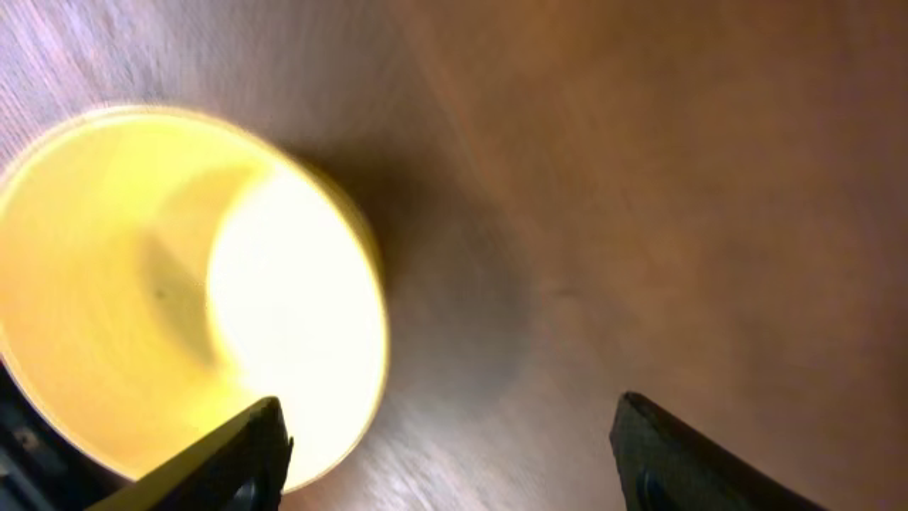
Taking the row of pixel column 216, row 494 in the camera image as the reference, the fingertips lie above it.
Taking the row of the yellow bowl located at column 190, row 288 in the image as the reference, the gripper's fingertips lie below it.
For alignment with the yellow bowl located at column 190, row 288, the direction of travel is left.
